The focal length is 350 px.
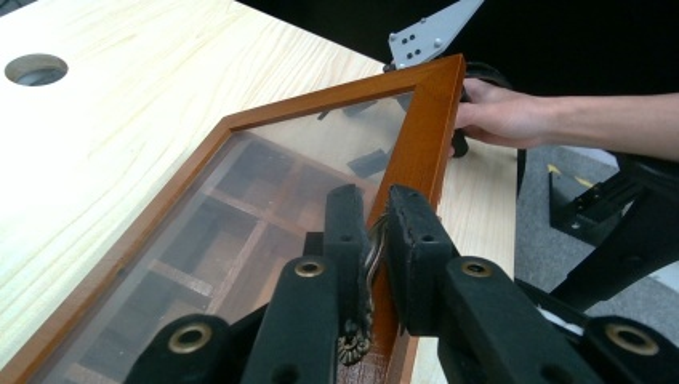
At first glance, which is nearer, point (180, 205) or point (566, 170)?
point (180, 205)

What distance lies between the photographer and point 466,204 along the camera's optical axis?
384mm

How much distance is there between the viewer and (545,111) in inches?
12.95

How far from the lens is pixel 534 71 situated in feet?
2.098

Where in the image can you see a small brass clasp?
(356,344)

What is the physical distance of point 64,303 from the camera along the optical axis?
200mm

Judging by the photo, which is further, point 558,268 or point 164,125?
point 558,268

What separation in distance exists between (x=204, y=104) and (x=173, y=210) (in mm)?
167

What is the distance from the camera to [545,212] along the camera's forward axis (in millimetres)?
1471

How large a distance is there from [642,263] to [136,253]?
56.4 centimetres

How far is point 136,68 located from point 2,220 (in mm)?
202

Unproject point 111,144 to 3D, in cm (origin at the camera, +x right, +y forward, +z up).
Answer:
(-21.2, 32.1, 4.4)

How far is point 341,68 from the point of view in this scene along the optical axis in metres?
0.472

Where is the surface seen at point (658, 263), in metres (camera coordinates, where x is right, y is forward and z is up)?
(0.402, 0.434, -0.089)

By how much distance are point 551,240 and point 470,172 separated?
3.992 ft

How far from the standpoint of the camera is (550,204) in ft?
4.933

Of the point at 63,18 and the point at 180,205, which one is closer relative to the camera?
the point at 180,205

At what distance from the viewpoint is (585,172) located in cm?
169.2
